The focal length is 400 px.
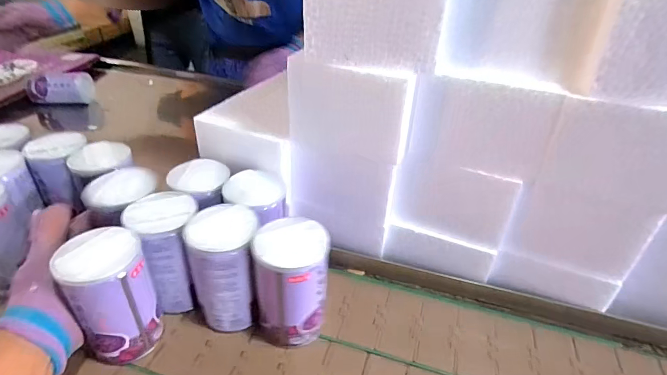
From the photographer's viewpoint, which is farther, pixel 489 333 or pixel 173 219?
pixel 489 333

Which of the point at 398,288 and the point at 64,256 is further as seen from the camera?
the point at 398,288

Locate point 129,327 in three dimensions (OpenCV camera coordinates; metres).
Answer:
(-0.179, 0.124, 0.349)

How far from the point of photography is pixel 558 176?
0.347m

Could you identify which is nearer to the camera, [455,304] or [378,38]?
[378,38]

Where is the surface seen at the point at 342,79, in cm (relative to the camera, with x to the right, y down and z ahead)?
(0.8, -9.5, 34.7)

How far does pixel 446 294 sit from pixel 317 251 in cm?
18.7

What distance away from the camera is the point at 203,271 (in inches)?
13.95

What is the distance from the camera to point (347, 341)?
39.5 centimetres

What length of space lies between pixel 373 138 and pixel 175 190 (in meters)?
0.206

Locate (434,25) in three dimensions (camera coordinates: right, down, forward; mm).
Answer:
(78, -125, 307)

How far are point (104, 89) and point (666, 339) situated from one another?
103.3cm

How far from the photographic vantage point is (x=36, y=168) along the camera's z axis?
1.477ft

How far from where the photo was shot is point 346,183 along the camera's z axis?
0.427 metres

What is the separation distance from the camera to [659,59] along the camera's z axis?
27.9 cm

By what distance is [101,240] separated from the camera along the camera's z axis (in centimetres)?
33.4

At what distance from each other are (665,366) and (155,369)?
479 mm

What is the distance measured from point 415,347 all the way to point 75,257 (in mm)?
314

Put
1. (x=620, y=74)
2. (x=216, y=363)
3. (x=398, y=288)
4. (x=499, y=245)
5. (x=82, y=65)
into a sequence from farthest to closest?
(x=82, y=65), (x=398, y=288), (x=499, y=245), (x=216, y=363), (x=620, y=74)

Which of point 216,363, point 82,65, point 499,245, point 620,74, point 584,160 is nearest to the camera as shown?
point 620,74

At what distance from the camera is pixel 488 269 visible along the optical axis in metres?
0.419

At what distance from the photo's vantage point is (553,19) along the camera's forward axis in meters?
0.303

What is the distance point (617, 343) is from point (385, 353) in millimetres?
236
